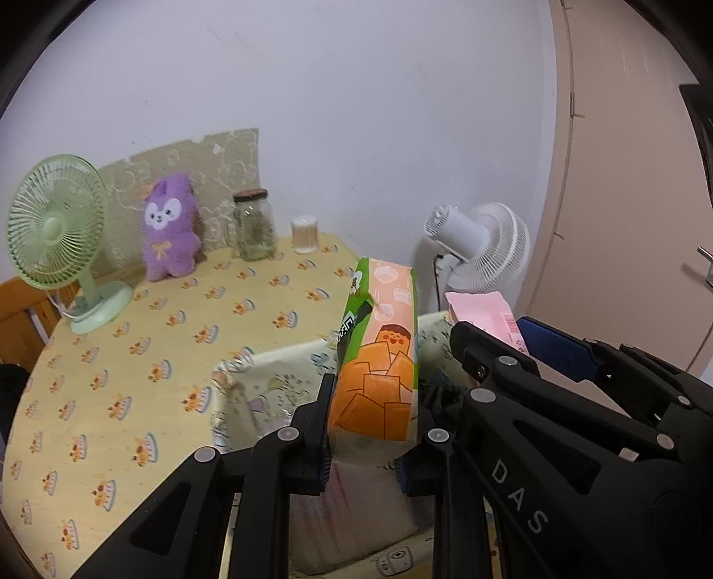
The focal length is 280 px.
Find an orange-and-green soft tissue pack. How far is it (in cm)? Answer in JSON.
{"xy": [374, 401], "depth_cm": 7.0}
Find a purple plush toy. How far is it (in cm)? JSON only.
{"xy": [172, 244], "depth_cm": 44.2}
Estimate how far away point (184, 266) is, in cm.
47.2
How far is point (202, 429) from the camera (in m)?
0.224
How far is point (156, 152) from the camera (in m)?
0.401
